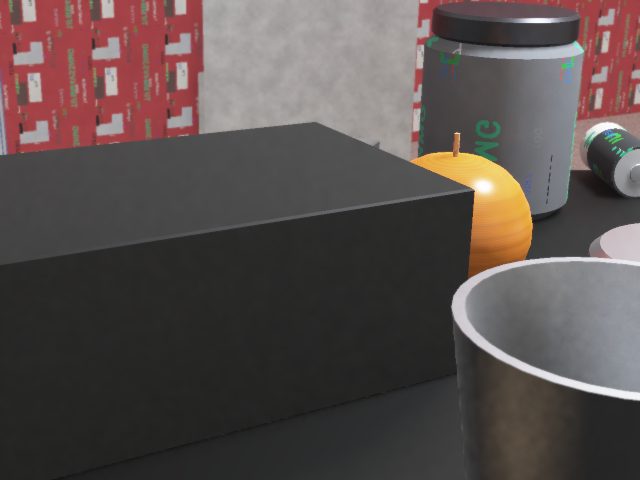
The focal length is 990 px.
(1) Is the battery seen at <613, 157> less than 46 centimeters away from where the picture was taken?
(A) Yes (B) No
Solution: (B) No
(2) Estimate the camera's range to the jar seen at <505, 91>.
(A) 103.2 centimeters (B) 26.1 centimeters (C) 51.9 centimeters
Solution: (C) 51.9 centimeters
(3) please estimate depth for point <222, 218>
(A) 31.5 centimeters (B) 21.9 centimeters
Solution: (A) 31.5 centimeters
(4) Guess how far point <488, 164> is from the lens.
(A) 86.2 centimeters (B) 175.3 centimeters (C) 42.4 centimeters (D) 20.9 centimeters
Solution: (C) 42.4 centimeters
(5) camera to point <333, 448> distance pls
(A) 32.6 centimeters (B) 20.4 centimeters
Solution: (A) 32.6 centimeters
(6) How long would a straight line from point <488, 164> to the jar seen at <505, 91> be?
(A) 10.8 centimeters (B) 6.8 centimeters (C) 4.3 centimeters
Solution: (A) 10.8 centimeters
